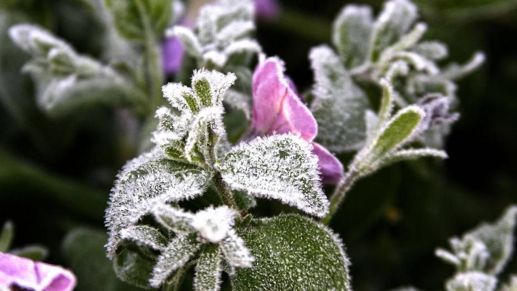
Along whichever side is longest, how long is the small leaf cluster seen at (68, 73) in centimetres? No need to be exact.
4
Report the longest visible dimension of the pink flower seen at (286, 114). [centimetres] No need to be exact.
3
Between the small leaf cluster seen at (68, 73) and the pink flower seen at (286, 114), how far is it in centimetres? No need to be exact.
7
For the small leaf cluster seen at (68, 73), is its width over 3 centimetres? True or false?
False
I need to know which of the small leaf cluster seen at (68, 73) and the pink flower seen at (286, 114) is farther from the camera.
small leaf cluster
